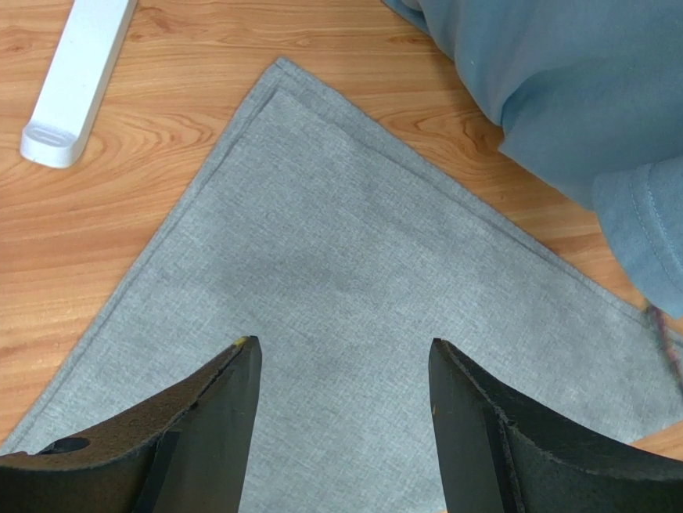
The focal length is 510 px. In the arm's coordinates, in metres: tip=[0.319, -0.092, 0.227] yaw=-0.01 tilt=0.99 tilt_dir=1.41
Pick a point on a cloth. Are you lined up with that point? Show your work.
Cloth: pixel (327, 251)
Spot straight below the gripper: (278, 341)
Error right in the image: about 0.034 m
Error up in the image: about 0.065 m
Image right, in the arm's axes = (cos(yaw), sin(yaw)) = (cos(-0.01), sin(-0.01)) = (1.000, -0.010)
Image up, in the arm's axes = (-sin(yaw), cos(yaw)) = (0.010, 1.000)
Move = error right * image right + error up * image up = 0.034 * (1.000, -0.010) + 0.065 * (0.010, 1.000) = (0.035, 0.065) m
Goal = tip + move = (0.319, -0.092) + (0.035, 0.065) = (0.354, -0.027) m
Distance to move = sqrt(0.035^2 + 0.065^2) = 0.074 m
Lined up (within 0.02 m)? 0.074 >= 0.02, so no
